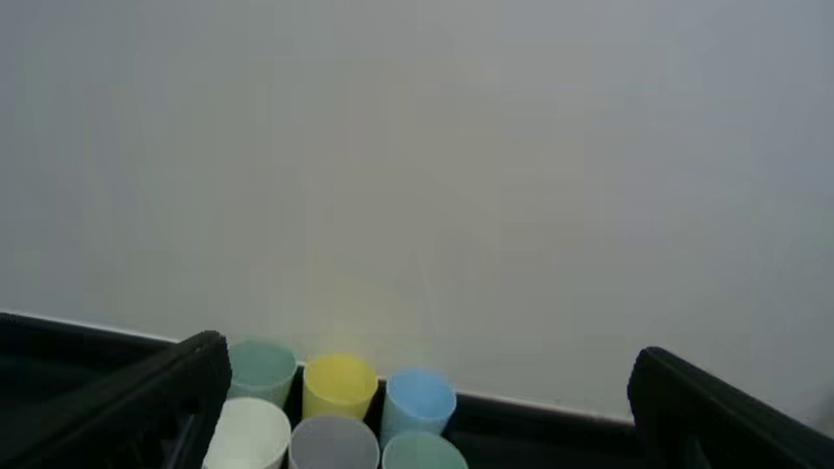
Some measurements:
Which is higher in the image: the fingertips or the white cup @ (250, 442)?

The fingertips

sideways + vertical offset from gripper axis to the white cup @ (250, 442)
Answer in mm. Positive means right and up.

[-146, -246]

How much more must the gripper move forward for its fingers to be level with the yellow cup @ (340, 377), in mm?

262

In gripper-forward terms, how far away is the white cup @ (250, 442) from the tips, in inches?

6.4

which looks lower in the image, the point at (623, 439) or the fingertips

The point at (623, 439)

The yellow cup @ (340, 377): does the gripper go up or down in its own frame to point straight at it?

down

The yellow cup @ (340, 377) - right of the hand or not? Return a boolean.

False

